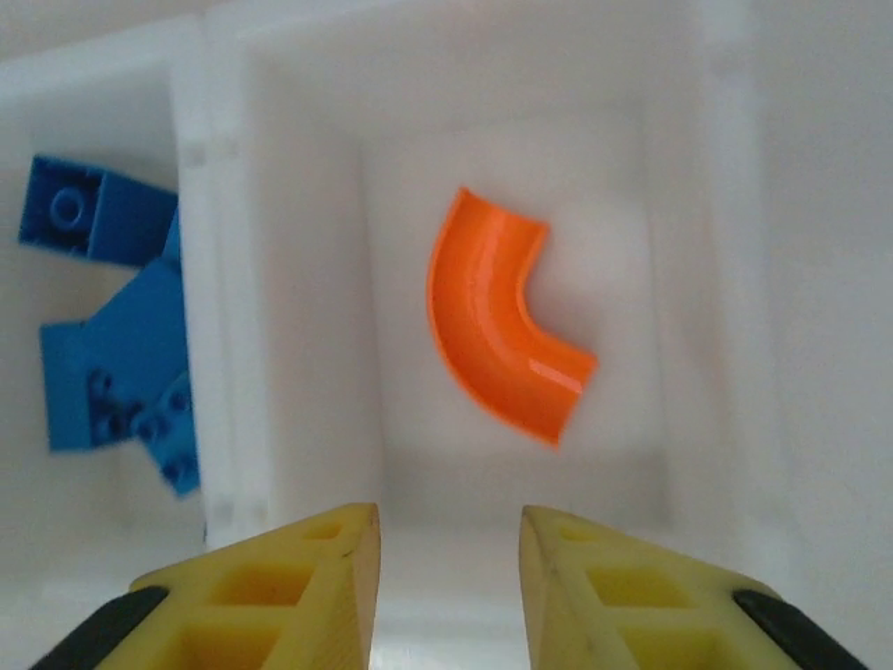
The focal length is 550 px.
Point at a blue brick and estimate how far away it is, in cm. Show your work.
Location: (85, 210)
Opposite edges: (86, 257), (107, 171)
Apparent size = sqrt((107 - 86)^2 + (257 - 171)^2) = 89 px
True size ≈ 3.1 cm
Depth = focal length * true size / apparent size = 550 * 3.1 / 89 = 19.2 cm
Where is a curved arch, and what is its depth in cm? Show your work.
Location: (516, 369)
Opposite edges: (428, 274), (597, 359)
Apparent size = sqrt((597 - 428)^2 + (359 - 274)^2) = 189 px
True size ≈ 6.0 cm
Depth = focal length * true size / apparent size = 550 * 6.0 / 189 = 17.5 cm
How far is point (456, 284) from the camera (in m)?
0.179
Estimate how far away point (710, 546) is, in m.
0.127
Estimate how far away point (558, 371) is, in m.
0.176
